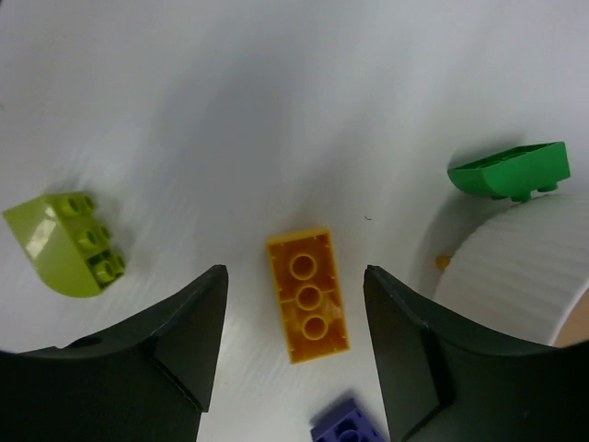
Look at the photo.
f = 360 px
[INFO] left or right the small green brick at <56, 229>: Left.
[INFO] the purple brick at <346, 424> left-right relation to gripper: Right.
